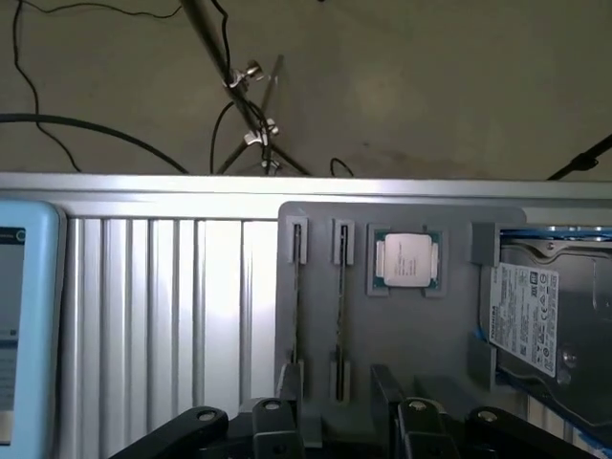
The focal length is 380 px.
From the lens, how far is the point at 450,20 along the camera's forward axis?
1191mm

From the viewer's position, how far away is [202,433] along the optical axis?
87mm

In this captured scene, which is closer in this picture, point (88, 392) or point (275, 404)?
point (275, 404)

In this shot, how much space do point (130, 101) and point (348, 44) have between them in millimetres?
714

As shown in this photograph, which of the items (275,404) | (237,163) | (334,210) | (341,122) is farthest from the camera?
(341,122)

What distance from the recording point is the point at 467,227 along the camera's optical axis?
0.31m

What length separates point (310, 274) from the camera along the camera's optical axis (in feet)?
1.02

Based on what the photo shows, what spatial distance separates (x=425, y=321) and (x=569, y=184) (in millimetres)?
174

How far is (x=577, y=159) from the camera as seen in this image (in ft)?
2.41

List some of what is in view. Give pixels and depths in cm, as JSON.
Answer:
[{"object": "CPU", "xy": [405, 258], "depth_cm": 29.8}, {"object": "ram", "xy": [341, 306], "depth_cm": 30.2}]

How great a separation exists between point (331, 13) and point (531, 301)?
3.944 feet

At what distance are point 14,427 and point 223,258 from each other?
197mm

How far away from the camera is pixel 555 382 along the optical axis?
214mm

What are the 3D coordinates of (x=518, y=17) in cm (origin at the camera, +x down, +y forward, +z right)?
(-69.6, 119.8, 68.7)

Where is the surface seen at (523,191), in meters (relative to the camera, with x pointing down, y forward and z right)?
(-0.036, 0.321, 0.187)

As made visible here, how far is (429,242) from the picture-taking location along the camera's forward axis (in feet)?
0.98

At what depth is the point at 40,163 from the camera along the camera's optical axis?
1.17 m

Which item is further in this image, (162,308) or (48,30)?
(48,30)
